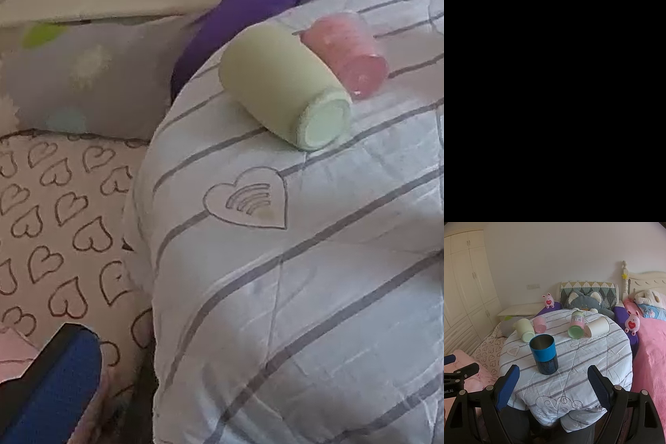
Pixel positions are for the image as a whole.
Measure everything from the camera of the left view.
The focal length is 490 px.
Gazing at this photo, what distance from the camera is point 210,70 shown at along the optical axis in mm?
513

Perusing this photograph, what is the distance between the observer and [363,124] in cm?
40.7

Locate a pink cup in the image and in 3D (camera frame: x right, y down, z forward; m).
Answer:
(347, 53), at (0.108, -0.147, 0.402)

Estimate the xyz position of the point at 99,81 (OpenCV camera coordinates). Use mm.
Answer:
(-305, -333, 1134)

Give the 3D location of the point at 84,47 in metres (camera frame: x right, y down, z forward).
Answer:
(-0.364, -0.437, 1.178)

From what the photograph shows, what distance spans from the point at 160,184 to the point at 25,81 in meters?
1.000

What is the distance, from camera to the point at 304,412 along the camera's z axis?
0.298 m

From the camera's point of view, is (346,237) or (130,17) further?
(130,17)

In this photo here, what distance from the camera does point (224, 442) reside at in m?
0.357

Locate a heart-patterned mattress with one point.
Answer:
(16,213)

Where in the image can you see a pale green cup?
(285, 89)

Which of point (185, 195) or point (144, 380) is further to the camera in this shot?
point (144, 380)

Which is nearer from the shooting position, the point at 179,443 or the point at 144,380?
the point at 179,443

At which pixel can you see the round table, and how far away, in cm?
[391, 340], 28.0 cm

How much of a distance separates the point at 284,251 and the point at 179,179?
11.7 centimetres

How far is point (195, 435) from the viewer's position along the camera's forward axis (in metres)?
0.366

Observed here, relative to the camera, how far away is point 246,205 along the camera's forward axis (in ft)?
1.221

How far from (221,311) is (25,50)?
1216 mm

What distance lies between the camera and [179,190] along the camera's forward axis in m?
0.398

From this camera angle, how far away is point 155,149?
0.451m

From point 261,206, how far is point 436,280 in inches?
5.50
